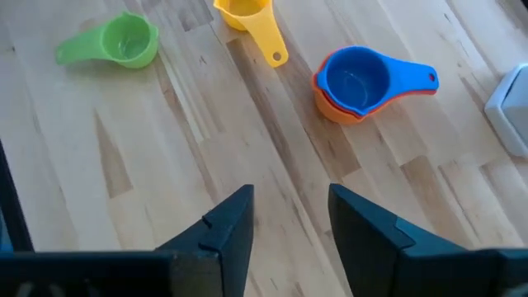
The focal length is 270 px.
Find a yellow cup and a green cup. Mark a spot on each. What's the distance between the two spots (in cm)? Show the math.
Yellow cup: at (257, 19), depth ≈ 32.8 cm
Green cup: at (120, 41), depth ≈ 34.8 cm
Gap across the image ≈ 18.3 cm
Depth gap = 34.8 − 32.8 = 2.0 cm
Total distance = √(gap across the image² + depth gap²) = √(18.3² + 2.0²) = 18.4 cm
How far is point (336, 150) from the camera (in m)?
0.342
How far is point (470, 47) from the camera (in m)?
0.367
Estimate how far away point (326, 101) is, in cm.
29.7
